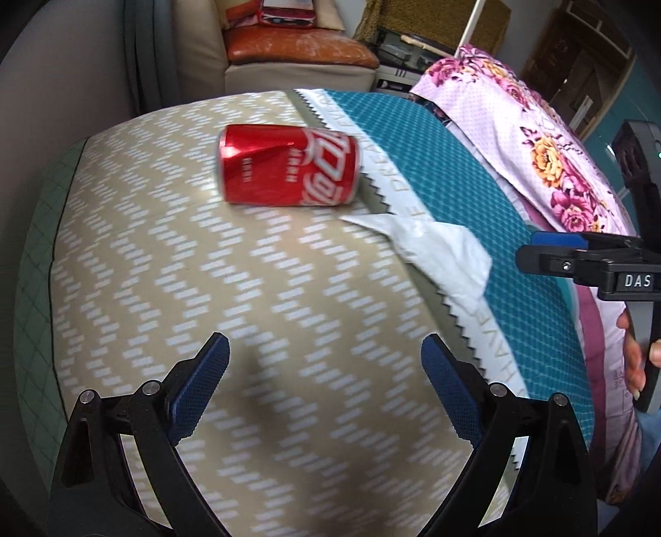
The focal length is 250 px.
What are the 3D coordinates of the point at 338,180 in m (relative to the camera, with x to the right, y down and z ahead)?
(0.010, -0.059, 0.162)

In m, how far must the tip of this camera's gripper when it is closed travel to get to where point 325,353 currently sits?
0.02

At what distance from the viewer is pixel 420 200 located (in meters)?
0.23

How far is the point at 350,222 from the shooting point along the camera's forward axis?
0.645 ft

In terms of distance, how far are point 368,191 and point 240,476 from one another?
0.23 meters

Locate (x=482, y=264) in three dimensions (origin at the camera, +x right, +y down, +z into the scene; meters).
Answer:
(0.147, -0.004, 0.202)

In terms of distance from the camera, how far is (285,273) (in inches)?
6.53

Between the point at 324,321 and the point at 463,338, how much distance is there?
0.360 feet

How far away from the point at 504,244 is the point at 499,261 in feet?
0.11

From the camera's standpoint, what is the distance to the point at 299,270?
16.9 cm

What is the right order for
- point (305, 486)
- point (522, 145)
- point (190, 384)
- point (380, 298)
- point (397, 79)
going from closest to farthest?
point (190, 384)
point (305, 486)
point (380, 298)
point (522, 145)
point (397, 79)

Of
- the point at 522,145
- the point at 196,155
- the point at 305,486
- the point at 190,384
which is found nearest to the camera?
the point at 190,384

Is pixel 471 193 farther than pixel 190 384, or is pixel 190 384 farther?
pixel 471 193

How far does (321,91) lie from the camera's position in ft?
0.97

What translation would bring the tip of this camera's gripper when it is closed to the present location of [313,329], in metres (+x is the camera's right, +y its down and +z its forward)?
(-0.006, 0.002, 0.023)

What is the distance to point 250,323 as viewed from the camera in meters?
0.15

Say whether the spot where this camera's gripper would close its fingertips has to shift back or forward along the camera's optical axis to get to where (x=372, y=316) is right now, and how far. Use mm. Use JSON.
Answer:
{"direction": "forward", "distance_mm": 34}

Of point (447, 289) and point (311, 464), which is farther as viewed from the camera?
point (447, 289)

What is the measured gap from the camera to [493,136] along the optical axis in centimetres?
47.8

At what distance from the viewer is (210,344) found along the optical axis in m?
0.10

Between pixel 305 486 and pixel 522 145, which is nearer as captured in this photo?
pixel 305 486

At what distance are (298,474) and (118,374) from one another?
0.12 metres

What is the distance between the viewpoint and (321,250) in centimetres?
18.0

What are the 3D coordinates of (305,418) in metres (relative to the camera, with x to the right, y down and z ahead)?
(-0.011, 0.085, 0.127)

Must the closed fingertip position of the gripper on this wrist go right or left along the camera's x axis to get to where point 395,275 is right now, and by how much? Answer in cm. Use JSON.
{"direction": "right", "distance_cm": 5.3}

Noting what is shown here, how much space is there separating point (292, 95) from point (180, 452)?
15.14 inches
